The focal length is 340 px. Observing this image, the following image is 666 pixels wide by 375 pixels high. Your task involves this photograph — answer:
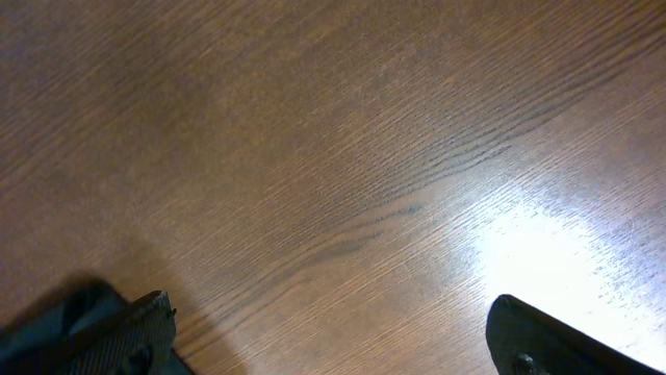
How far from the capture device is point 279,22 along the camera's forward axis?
0.718 feet

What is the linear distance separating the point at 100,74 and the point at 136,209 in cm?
9.4

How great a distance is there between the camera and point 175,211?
0.240 meters

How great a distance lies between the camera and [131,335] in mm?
76

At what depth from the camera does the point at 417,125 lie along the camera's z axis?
0.234 metres

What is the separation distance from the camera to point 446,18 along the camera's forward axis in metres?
0.222

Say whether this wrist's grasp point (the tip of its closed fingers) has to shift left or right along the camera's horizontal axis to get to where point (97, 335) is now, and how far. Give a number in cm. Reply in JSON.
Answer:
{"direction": "left", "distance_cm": 4.6}

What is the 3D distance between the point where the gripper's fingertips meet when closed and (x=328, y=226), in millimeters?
151

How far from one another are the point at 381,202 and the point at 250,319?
0.438 ft

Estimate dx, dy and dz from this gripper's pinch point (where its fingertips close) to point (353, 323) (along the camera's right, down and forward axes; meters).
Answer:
(0.018, 0.071, 0.166)

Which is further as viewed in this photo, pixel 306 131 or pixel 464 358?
pixel 464 358

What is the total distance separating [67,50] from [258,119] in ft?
0.429

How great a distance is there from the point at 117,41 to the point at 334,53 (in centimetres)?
14.2

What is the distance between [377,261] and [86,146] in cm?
22.0

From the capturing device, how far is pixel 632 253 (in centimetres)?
25.8

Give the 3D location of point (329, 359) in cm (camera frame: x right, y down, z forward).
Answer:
(-0.1, 13.7, 26.6)

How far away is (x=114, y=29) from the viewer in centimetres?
21.7

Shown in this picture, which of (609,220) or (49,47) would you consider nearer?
(49,47)

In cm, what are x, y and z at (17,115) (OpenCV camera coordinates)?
(-21.0, -4.8, 22.4)

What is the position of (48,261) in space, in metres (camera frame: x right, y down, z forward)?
(-0.206, 0.055, 0.244)

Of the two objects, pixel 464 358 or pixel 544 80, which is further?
pixel 464 358

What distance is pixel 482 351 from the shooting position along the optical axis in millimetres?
269

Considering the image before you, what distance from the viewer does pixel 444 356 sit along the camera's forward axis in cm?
26.9

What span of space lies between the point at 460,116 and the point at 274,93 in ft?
0.423

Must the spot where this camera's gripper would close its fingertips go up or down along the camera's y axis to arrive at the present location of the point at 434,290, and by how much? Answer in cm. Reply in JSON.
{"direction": "down", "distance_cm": 4.5}
